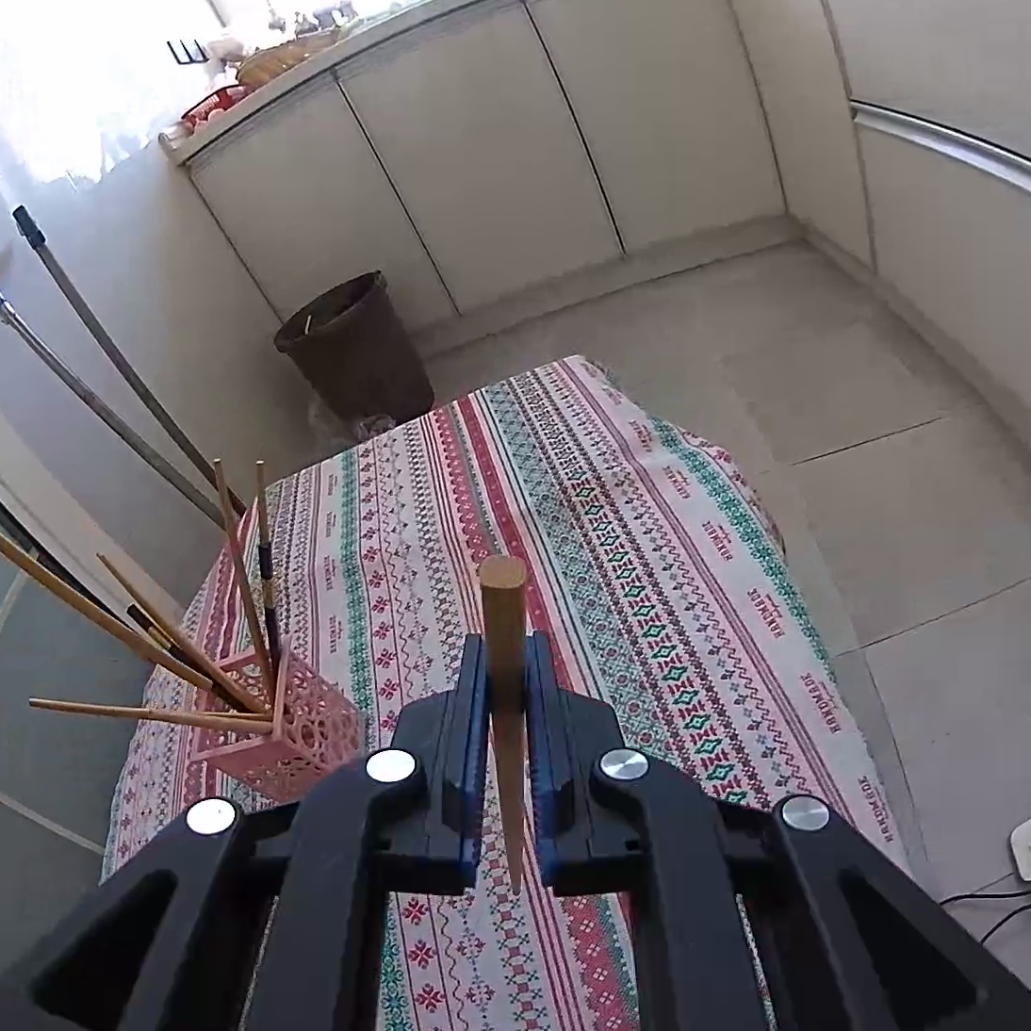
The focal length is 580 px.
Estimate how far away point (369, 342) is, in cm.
104.8
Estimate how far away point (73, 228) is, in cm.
67.4
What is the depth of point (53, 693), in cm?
43.7
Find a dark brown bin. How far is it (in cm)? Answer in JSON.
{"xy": [347, 341], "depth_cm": 102.3}
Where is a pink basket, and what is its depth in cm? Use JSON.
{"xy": [320, 724], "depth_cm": 34.4}
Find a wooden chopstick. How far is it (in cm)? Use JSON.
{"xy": [189, 647], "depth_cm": 33.5}
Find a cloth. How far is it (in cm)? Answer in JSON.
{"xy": [671, 610], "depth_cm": 36.5}
